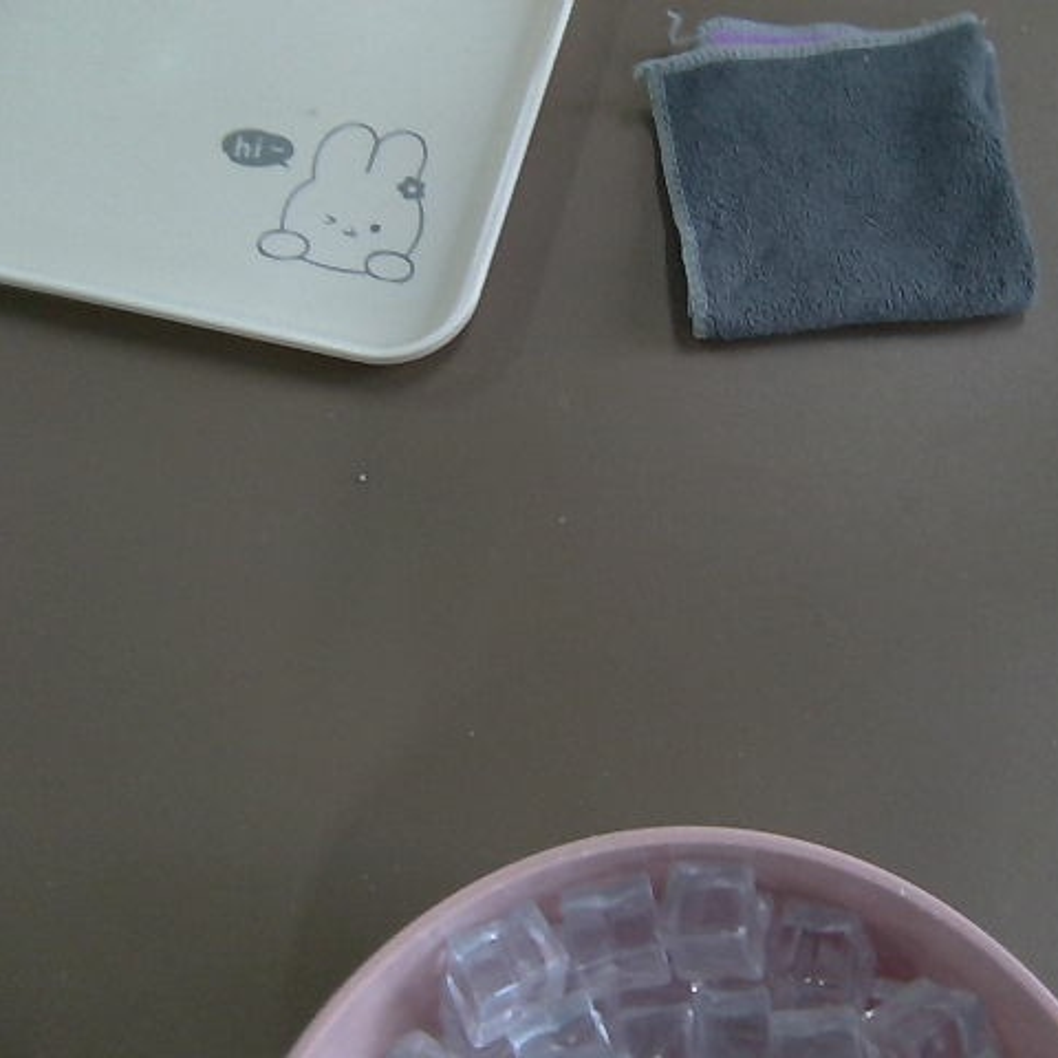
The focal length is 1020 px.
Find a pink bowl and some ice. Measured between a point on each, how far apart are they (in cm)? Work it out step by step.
Pink bowl: pixel (924, 937), depth ≈ 23.2 cm
Ice: pixel (713, 909), depth ≈ 24.3 cm
Offset in the image plane ≈ 4.7 cm
Depth offset = 24.3 - 23.2 = 1.1 cm
Distance = √(offset in the image plane² + depth offset²) = √(4.7² + 1.1²) = 4.8 cm
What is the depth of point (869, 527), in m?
0.343
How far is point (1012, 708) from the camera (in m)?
0.326
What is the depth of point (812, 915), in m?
0.251
